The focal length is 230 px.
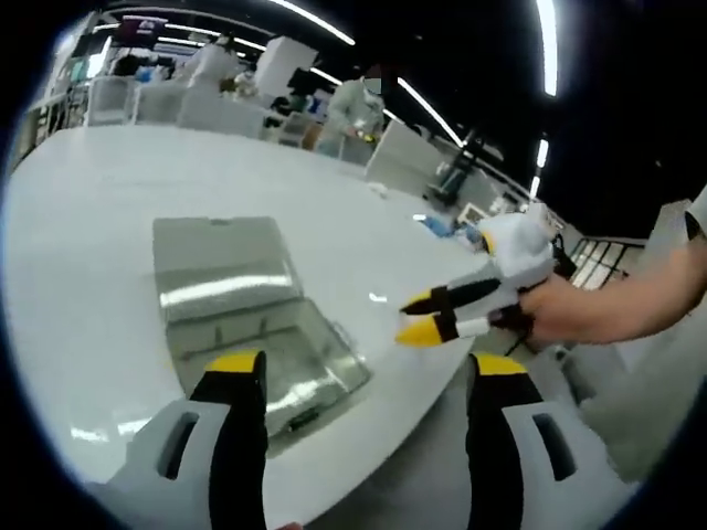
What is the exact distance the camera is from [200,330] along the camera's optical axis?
0.545ft

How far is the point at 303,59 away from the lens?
3.284 m

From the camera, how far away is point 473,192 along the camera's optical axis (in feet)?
15.393

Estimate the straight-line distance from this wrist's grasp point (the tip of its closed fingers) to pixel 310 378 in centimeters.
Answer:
13.6

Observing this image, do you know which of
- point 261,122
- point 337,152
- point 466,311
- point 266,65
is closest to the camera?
point 466,311

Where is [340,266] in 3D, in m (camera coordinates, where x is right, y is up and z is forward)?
(-0.040, -0.021, 0.432)

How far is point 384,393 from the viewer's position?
247 millimetres

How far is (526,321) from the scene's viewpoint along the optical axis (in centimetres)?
20.3

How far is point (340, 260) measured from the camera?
452mm

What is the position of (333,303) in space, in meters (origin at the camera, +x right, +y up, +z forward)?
(-0.044, -0.071, 0.342)

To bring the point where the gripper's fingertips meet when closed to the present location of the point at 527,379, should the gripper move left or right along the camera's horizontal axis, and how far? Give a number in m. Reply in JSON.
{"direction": "right", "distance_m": 0.072}

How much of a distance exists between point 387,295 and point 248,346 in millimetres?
272

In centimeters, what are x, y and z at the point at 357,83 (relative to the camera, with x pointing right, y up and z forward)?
(-3.6, 117.6, 129.2)

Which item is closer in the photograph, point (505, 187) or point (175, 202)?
point (175, 202)

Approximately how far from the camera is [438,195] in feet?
6.319

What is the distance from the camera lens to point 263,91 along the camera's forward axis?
330.2 centimetres

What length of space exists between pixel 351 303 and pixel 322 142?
141.8cm

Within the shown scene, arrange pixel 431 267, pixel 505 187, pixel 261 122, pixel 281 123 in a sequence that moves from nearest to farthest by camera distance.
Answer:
pixel 431 267
pixel 261 122
pixel 281 123
pixel 505 187

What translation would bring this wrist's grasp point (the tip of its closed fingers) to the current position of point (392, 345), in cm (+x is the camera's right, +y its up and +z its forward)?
(4.7, -8.1, 20.2)

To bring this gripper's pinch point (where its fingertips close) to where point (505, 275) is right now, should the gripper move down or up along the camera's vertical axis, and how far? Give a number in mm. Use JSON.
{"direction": "up", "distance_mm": 31}

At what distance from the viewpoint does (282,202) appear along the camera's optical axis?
53.5cm

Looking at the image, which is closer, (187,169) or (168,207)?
(168,207)

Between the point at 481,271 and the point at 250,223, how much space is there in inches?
11.50

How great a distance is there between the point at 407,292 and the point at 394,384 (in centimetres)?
23.1

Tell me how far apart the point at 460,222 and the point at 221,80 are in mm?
2448

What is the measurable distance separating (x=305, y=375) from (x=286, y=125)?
9.442 feet

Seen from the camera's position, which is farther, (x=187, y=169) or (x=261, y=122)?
(x=261, y=122)
